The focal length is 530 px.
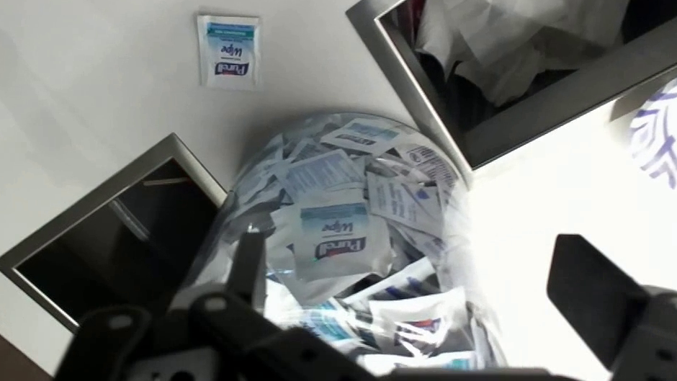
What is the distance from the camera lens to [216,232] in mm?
346

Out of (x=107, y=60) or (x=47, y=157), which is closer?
(x=107, y=60)

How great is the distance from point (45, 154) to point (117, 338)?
0.453m

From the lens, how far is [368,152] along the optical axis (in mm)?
371

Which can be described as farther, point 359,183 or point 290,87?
point 290,87

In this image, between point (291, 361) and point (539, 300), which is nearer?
point (291, 361)

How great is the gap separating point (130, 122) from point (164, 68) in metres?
0.063

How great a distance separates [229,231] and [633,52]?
0.366m

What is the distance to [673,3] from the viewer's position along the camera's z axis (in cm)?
57.4

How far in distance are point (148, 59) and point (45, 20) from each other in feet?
0.285

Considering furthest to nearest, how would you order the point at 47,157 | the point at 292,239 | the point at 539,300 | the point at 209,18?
the point at 539,300, the point at 47,157, the point at 209,18, the point at 292,239

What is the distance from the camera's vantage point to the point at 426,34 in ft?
1.878

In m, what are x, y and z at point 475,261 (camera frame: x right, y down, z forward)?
(0.086, 0.045, 0.340)

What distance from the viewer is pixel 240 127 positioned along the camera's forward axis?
0.452 m

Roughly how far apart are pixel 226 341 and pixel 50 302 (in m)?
0.578

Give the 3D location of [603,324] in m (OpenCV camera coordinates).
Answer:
(0.065, 0.033, 0.134)

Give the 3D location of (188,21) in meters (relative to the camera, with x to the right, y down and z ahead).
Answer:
(-0.118, -0.133, 0.410)

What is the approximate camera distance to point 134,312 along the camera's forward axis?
108 millimetres

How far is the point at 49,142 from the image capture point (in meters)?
0.475

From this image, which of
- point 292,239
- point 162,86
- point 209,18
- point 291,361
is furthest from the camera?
point 162,86

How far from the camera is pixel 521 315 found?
20.97 inches

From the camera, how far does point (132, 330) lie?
10.1cm

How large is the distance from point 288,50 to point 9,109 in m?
0.264
